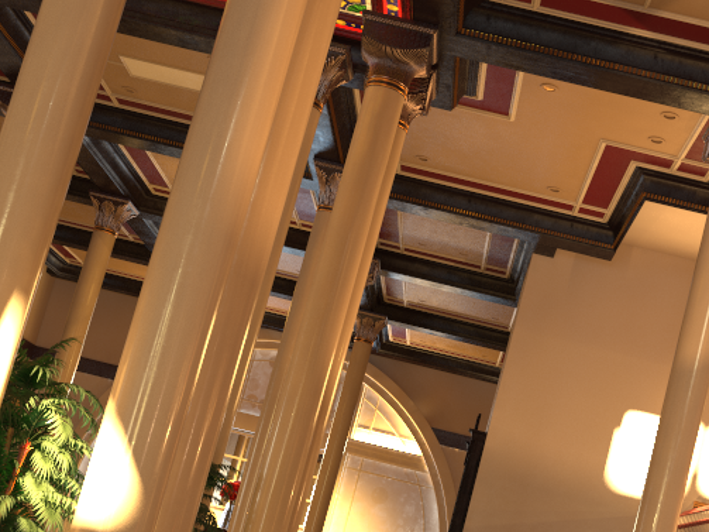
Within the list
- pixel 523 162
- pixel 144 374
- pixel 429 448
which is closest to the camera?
pixel 144 374

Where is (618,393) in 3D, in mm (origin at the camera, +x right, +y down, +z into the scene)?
(3504, 1662, 15893)

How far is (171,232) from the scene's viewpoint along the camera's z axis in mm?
5510

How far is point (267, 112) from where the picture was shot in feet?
18.8

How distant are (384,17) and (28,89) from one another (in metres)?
5.46

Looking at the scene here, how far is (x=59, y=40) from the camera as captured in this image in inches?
226

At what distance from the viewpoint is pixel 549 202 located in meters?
15.2

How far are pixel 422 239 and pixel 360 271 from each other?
23.6 feet

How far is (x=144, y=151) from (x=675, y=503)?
10253mm

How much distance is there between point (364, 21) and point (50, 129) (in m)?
5.50

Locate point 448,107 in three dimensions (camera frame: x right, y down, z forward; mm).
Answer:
(929, -1545, 12353)

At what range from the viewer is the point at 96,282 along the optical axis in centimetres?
1922

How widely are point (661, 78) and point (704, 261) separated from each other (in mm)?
1609

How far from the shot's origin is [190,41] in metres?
12.5

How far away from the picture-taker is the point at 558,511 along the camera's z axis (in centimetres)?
1554

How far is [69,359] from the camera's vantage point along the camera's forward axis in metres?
18.9

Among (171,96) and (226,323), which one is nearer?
(226,323)

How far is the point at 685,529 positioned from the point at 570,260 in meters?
3.92

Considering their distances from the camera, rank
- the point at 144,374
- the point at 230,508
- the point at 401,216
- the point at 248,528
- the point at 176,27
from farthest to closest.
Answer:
the point at 230,508, the point at 401,216, the point at 176,27, the point at 248,528, the point at 144,374

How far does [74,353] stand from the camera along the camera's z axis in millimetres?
18938

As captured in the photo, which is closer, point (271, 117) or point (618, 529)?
point (271, 117)

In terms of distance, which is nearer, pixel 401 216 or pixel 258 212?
pixel 258 212

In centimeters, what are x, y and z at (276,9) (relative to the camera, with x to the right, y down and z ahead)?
(-36, -115, 575)
